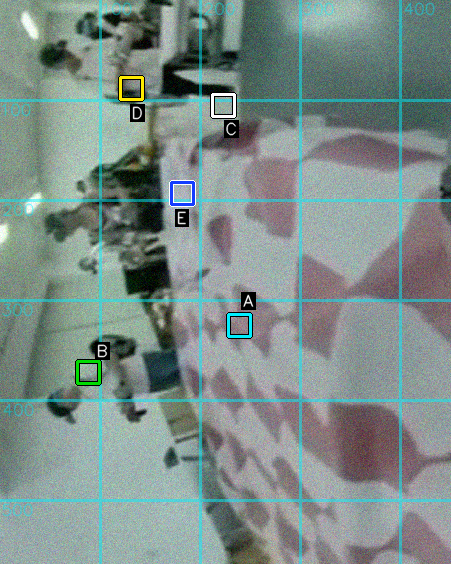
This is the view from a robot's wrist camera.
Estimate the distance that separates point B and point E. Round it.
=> 2.4 metres
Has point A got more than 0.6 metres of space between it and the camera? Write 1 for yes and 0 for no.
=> 0
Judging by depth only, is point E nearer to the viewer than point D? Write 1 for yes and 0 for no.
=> 1
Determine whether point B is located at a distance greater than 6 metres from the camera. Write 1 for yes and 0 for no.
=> 0
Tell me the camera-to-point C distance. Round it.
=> 2.9 metres
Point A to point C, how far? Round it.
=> 3.1 metres
